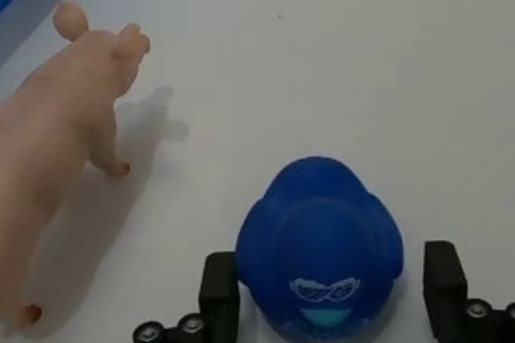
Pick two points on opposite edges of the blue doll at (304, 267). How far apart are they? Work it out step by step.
Physical size ≈ 4.2 cm
Opposite edges: (262, 310), (375, 197)
Size in the image = sqrt((375 - 262)^2 + (310 - 197)^2) = 160 px
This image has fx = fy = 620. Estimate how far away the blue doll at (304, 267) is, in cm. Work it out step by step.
Distance = focal length * physical size / size in the image = 620 * 4.2 / 160 = 16.3 cm
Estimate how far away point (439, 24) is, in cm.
25.6
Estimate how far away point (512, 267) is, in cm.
19.1
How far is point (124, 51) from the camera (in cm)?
18.8
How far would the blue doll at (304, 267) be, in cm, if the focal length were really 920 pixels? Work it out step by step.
Distance = focal length * physical size / size in the image = 920 * 4.2 / 160 = 24.1 cm
